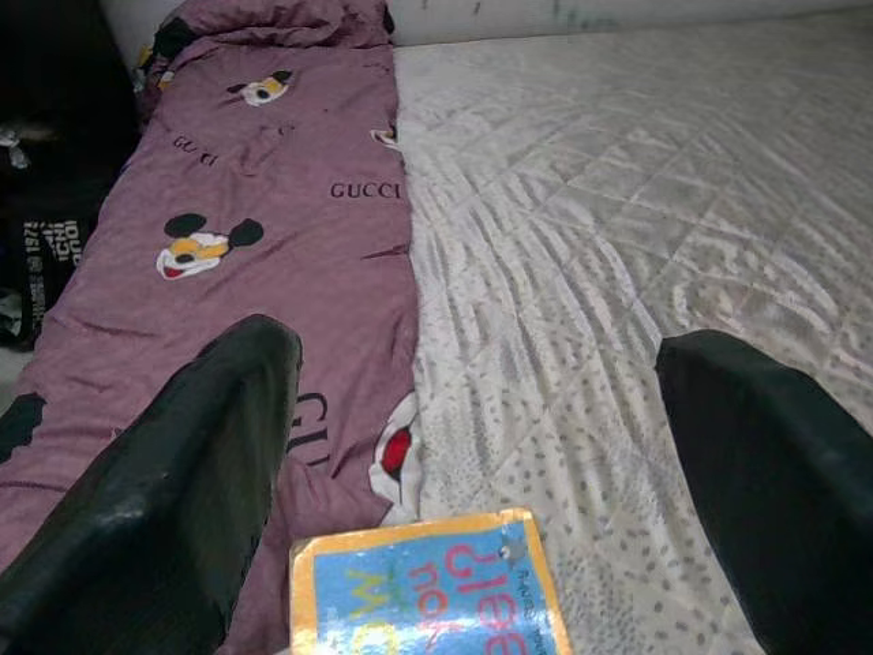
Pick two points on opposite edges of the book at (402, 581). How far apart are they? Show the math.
Real span ≈ 18.5 cm
Endpoints: (291, 581), (551, 581)
Span in the image = 551 - 291 = 260 px
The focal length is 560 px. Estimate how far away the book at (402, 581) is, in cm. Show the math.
Depth = focal length × real span / span in the image = 560 × 18.5 / 260 = 39.8 cm
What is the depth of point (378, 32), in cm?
112.4
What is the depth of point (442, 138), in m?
0.919
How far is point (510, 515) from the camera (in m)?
0.429
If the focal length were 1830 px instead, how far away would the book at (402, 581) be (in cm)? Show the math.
Depth = focal length × real span / span in the image = 1830 × 18.5 / 260 = 130.2 cm
